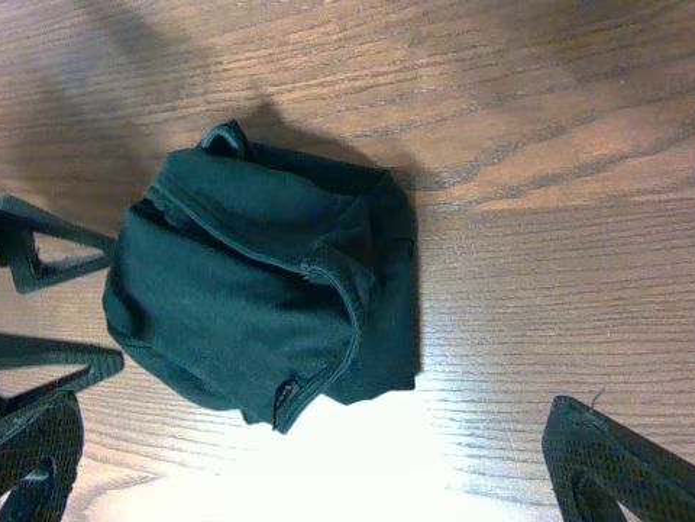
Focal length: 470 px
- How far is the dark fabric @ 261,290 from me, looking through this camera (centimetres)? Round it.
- 23 cm or so.
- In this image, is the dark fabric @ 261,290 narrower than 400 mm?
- Yes
